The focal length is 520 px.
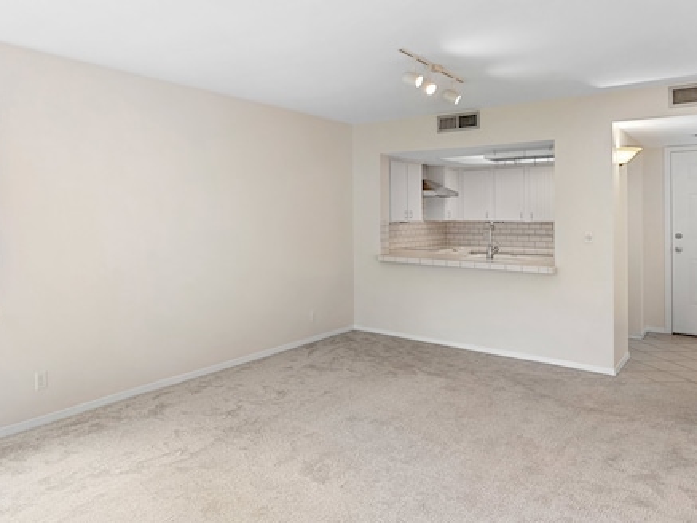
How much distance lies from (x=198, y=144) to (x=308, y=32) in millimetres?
1784

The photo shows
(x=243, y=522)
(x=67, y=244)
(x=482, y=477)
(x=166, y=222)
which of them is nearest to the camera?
(x=243, y=522)

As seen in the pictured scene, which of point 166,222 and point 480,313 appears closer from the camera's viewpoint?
point 166,222

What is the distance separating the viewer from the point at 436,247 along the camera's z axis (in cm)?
768

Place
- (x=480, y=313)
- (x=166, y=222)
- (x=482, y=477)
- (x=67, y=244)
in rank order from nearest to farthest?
1. (x=482, y=477)
2. (x=67, y=244)
3. (x=166, y=222)
4. (x=480, y=313)

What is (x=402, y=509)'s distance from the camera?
2.67 metres

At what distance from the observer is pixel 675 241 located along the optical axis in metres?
6.43

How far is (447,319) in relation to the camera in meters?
5.90

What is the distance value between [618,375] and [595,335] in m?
0.37

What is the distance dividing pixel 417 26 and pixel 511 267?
3.00m

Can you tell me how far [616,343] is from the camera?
5038 mm

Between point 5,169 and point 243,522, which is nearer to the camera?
point 243,522

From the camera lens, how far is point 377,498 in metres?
2.76

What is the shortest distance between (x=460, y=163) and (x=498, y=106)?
5.93ft

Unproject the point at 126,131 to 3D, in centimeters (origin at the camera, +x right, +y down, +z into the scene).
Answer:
(-171, -100, 387)

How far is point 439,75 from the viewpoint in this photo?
4104 mm

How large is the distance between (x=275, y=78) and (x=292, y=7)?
1496mm

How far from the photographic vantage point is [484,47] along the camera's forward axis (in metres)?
3.39

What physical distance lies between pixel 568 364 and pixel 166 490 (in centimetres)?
384

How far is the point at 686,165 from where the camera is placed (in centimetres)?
626

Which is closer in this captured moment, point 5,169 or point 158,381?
point 5,169

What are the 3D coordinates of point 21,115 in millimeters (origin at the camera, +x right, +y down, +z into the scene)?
(-2152, -958, 3241)

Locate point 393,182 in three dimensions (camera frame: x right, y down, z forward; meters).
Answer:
(0.53, -0.97, 6.37)
